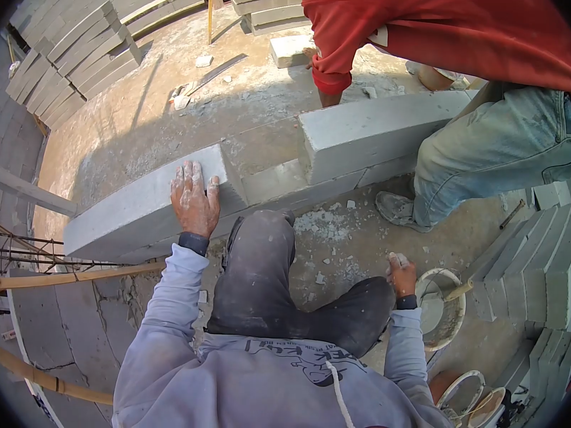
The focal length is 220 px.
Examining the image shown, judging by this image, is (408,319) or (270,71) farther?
(270,71)

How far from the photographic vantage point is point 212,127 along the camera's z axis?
0.891 meters

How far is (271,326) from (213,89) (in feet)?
3.435

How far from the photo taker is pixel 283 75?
93.2 centimetres

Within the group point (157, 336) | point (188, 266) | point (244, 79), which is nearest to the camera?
point (157, 336)

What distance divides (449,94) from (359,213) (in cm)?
54.4

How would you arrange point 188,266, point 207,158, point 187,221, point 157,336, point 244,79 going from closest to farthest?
point 157,336 → point 188,266 → point 187,221 → point 207,158 → point 244,79

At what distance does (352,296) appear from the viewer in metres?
0.530

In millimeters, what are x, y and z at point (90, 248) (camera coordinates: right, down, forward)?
(-614, 109, 483)

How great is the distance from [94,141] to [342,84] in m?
1.362

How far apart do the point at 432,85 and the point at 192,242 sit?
127.2 centimetres

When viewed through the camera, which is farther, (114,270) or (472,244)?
(472,244)

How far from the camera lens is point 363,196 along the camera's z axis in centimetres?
80.8

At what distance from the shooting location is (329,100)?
0.595m

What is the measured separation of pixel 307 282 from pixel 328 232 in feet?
0.645

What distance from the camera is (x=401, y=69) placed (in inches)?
35.96

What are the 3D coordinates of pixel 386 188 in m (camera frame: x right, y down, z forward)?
(0.412, -0.102, 0.833)

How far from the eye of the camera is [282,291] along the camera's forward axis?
16.44 inches

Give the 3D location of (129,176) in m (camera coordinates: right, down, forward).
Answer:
(-0.752, -0.182, 0.858)

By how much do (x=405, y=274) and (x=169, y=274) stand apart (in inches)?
18.92

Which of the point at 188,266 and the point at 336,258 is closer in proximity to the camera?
the point at 188,266

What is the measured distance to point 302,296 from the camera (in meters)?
0.747

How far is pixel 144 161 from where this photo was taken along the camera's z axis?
2.851ft
